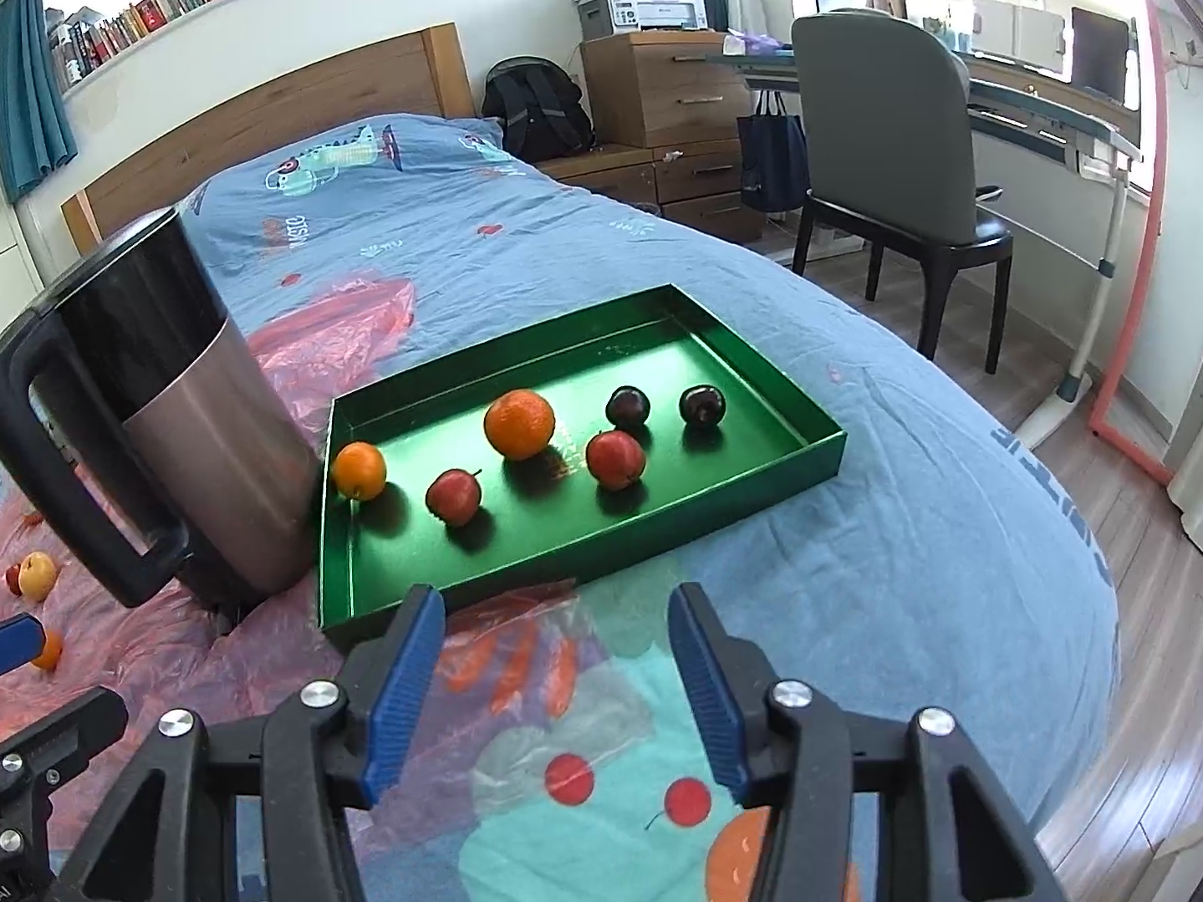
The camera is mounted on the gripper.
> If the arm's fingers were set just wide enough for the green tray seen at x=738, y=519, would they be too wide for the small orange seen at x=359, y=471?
Yes
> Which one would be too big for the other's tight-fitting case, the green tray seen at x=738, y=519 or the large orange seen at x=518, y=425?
The green tray
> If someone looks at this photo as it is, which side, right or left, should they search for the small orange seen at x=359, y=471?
Left
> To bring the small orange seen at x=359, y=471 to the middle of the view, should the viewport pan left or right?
Left
